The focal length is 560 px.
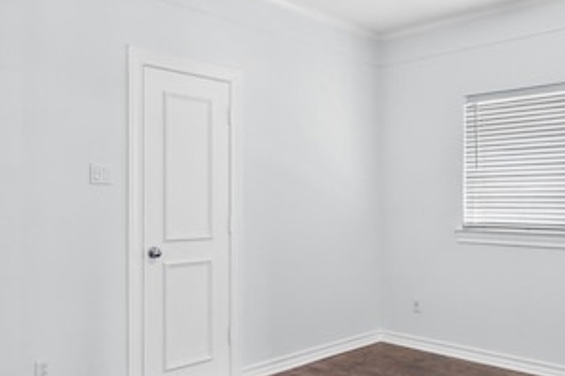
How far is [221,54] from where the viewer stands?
156 inches

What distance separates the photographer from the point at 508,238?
4046 mm

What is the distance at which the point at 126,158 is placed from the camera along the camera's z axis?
3.48 metres

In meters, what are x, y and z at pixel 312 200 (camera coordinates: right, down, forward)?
(0.27, 0.10, 4.49)

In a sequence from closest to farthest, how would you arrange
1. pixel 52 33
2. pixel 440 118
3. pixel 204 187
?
pixel 52 33, pixel 204 187, pixel 440 118

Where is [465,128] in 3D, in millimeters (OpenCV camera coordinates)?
(1489, -485, 4391)

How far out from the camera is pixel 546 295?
380 centimetres

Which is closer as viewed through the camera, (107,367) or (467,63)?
(107,367)

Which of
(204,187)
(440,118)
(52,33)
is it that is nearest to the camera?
(52,33)

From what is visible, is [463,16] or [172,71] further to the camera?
[463,16]

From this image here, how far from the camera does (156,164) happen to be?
3.62 m

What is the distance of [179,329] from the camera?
369cm

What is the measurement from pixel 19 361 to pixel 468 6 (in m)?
3.73

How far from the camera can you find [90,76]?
3.37m

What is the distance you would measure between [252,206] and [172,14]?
137cm

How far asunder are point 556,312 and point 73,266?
314cm

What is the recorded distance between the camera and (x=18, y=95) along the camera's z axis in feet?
10.2

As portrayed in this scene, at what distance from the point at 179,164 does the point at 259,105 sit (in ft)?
2.63

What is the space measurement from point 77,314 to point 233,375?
1.17 m

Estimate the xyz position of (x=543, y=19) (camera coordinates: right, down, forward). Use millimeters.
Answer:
(1886, -1215, 3855)

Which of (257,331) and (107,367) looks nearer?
(107,367)

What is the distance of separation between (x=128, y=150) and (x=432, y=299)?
8.75 ft

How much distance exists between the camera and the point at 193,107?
12.4 ft
